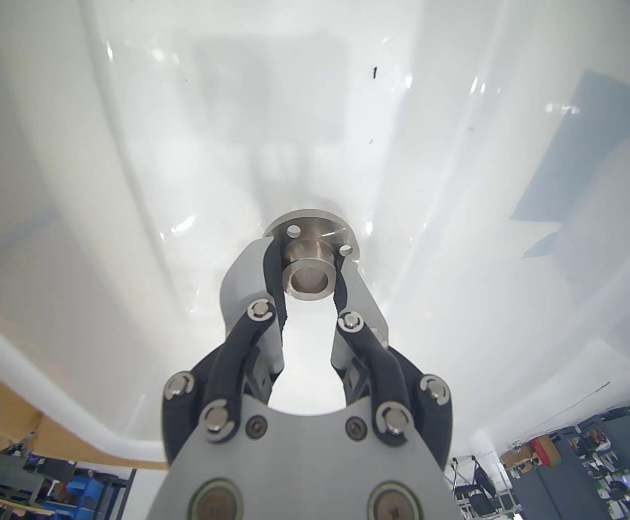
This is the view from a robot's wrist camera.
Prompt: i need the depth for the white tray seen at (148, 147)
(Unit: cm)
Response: about 11.7 cm

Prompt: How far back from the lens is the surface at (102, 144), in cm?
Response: about 11.4 cm

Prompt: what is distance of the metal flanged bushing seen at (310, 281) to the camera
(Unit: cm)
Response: about 13.6 cm

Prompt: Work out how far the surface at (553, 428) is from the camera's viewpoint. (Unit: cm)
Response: about 311.8 cm

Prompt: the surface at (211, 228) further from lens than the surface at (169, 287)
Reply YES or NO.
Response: NO

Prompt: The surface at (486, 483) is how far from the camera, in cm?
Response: about 329.1 cm

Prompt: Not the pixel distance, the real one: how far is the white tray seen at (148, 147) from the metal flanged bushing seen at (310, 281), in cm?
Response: about 11.1 cm

